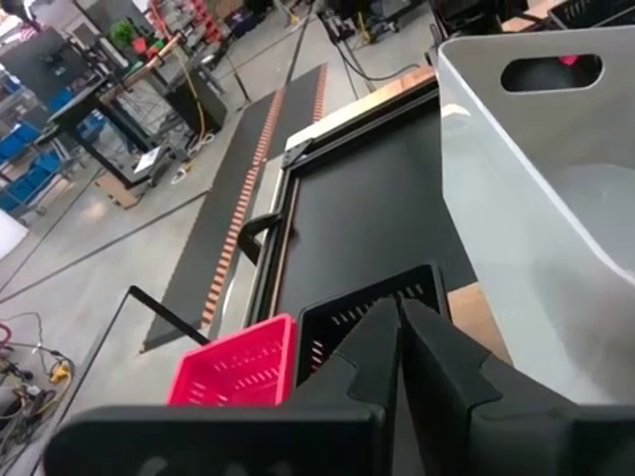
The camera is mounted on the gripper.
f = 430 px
Estimate depth: point [64, 101]. In centimeters, please. No need to be exact. Spell it out.
Three hundred seventy-three centimetres.
Estimate depth: point [222, 237]. In centimeters, please. No need to be exact. Spell it out.
Two hundred seventy-two centimetres.
Estimate depth: point [418, 304]. In centimeters, please. No need to be exact. Spell it out.
Ten centimetres.
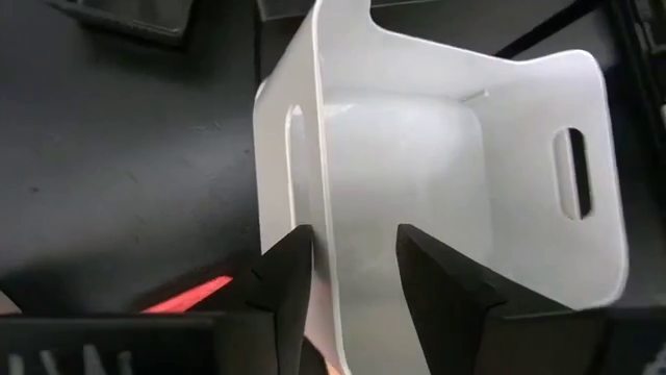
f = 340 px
Estimate depth: point [167, 170]. In centimeters, please. No need to be exact. Spell it out.
Twenty-eight centimetres.
Estimate depth: point [485, 70]. In centimeters, please. No need to be exact. Spell it out.
Twenty-three centimetres.
Estimate depth: point [549, 94]. In centimeters, please. No need to be exact. Spell it out.
Twenty-two centimetres.
